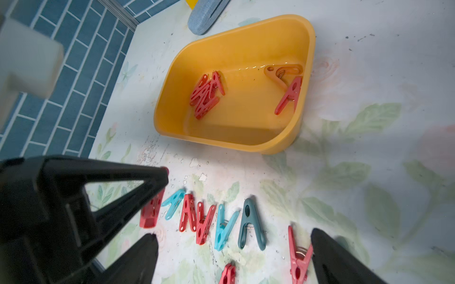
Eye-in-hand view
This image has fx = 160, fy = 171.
Direction to move the gripper sideways, toward the red clothespin at pixel x=299, y=263: right.
Looking at the image, the red clothespin at pixel x=299, y=263 is positioned relative to the dark teal clothespin at pixel x=250, y=218 in this vertical direction: down.
To line up with the gripper, the dark teal clothespin at pixel x=250, y=218 must be moved to the left in this image.
